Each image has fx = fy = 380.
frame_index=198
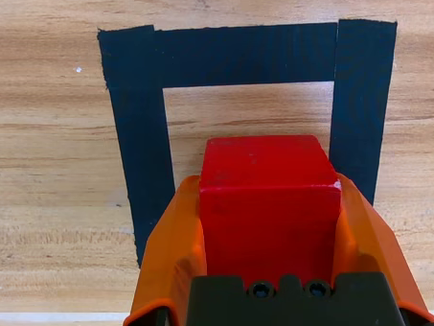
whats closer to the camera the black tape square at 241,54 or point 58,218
The black tape square at 241,54
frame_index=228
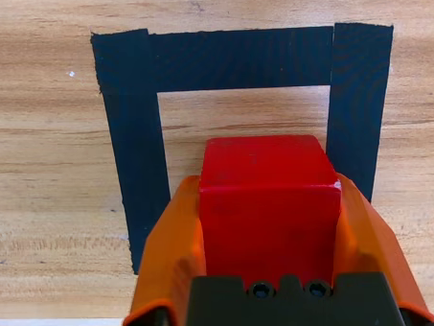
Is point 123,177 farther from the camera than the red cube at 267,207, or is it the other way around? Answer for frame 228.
Point 123,177
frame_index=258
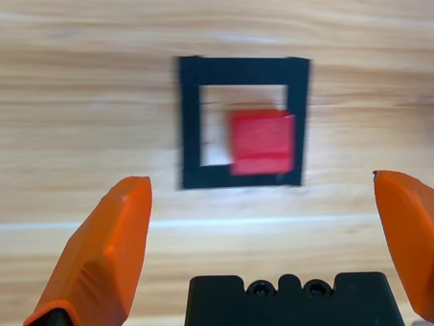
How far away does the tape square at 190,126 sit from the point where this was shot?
29.1cm
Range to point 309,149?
30.0cm
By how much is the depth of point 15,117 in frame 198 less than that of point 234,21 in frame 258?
12.3cm
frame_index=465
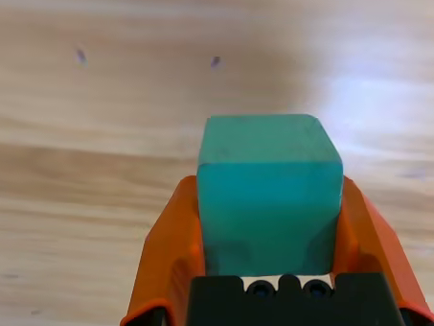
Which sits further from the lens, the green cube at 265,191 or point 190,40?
Point 190,40
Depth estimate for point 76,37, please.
18.5cm
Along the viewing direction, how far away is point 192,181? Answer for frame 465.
13.3cm
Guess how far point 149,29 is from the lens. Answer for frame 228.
12.9cm
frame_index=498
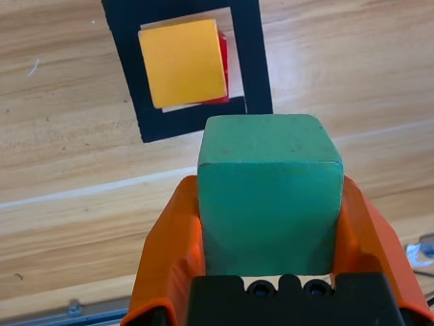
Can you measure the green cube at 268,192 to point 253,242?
1.8cm
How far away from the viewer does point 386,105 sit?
28.7cm
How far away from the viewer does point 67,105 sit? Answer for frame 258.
28.3cm
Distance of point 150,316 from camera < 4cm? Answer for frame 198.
No
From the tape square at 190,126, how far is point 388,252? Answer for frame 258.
20.9cm
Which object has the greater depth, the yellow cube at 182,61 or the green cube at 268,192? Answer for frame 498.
The yellow cube
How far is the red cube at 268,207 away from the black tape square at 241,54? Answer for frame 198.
5.7cm
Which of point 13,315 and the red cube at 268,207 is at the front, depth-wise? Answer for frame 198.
The red cube at 268,207
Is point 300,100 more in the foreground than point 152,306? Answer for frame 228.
No
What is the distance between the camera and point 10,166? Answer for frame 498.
29.5cm
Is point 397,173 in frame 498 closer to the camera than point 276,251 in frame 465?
No
